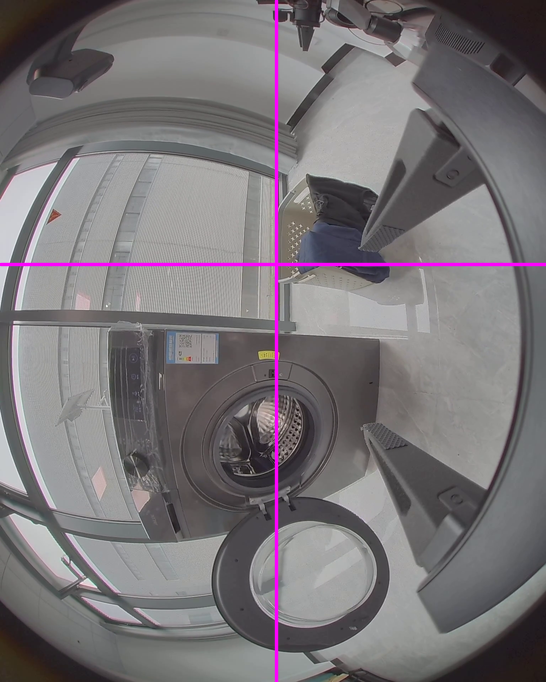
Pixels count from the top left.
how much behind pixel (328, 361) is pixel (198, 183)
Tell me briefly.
About 59.8 centimetres further away.
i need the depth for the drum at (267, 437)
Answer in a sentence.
The drum at (267, 437) sits about 53.0 centimetres away.
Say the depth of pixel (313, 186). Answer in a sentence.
It's roughly 48.9 centimetres from the lens.
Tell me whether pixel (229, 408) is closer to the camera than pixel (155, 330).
No.
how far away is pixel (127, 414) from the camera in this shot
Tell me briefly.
Estimated at 30.1 centimetres.
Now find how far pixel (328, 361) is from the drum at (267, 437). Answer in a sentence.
That's roughly 29.6 centimetres.
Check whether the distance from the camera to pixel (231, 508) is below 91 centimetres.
Yes.
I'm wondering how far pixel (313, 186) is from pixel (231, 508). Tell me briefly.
Best guess: 100.0 centimetres.
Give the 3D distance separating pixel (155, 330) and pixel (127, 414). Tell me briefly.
Straight line: 18.4 centimetres.
